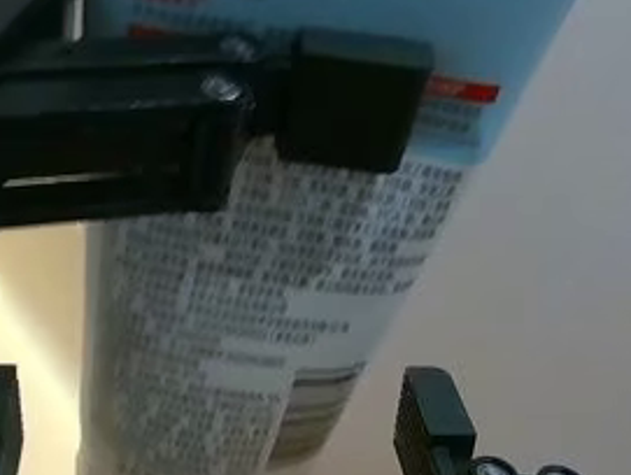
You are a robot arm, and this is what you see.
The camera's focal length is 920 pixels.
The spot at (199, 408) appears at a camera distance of 163 mm.
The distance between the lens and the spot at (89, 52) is 110 mm.
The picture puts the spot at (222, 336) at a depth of 151 mm.
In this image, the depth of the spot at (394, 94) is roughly 120 mm.
